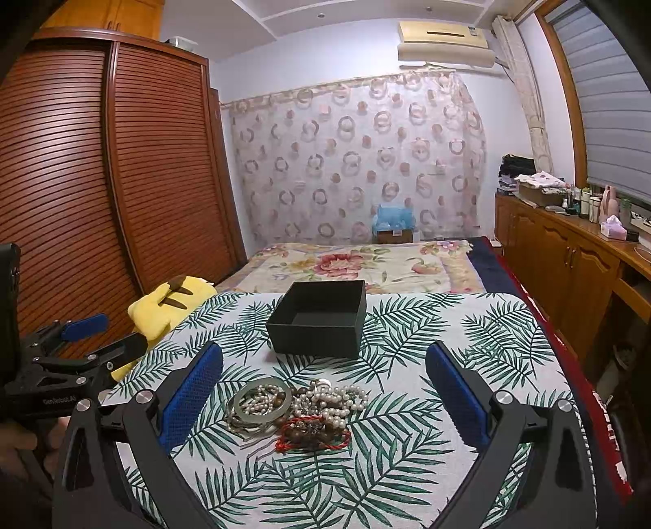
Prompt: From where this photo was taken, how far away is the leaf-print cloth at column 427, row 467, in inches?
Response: 6.7 in

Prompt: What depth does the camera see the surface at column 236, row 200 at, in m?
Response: 2.378 m

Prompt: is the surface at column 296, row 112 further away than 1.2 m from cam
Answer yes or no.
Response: yes

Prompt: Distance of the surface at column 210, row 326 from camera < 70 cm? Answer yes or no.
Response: yes

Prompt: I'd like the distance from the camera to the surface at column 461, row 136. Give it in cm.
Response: 166.7 cm

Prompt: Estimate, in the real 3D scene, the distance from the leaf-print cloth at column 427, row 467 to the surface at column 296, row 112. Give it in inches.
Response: 95.4 in

